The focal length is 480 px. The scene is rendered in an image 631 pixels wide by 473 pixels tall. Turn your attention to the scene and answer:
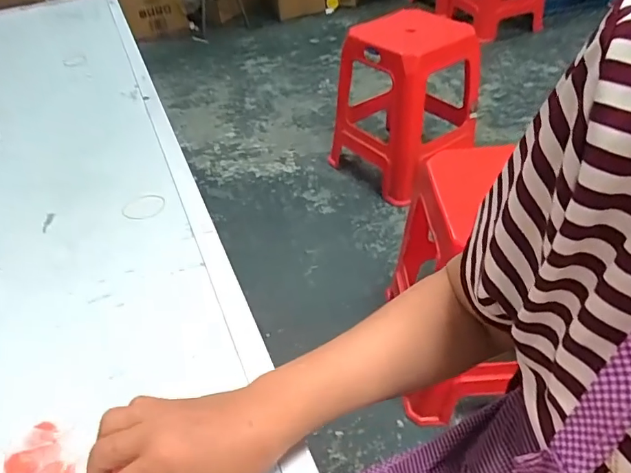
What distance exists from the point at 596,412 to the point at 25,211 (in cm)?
62.7

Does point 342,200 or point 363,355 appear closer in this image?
point 363,355

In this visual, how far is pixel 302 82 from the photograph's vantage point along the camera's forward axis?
252.5 cm

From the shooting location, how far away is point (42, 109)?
128.1cm

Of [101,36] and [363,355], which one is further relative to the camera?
[101,36]

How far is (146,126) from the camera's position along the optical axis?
0.780 m

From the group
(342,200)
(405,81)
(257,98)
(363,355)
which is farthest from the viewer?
(257,98)

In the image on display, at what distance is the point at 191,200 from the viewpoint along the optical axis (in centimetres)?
58.7

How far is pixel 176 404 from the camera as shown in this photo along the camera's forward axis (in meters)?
0.332

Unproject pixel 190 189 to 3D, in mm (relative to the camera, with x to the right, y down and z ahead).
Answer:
(-158, -59, 606)

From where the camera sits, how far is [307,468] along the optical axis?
0.350 m

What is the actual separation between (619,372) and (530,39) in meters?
2.785

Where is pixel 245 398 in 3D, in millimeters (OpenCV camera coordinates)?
(-49, 112, 330)

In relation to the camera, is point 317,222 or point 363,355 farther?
point 317,222

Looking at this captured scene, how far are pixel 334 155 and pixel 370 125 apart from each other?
0.369 meters

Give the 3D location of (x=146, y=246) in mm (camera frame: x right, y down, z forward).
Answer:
(-188, 12, 534)

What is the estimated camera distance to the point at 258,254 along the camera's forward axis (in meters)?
1.478

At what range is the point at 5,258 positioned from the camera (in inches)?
21.33

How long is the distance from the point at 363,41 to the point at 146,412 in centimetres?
137.2

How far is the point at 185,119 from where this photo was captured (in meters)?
2.402

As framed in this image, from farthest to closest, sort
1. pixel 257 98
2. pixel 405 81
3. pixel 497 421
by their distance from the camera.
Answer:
pixel 257 98
pixel 405 81
pixel 497 421

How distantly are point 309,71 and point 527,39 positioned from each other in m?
1.163

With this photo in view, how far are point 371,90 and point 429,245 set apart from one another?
1.576 m
